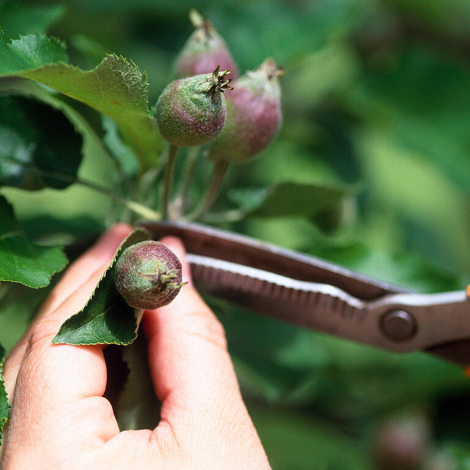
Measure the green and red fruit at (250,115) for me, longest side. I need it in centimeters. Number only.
2.8
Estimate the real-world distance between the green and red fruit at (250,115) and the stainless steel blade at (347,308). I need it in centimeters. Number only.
5.8
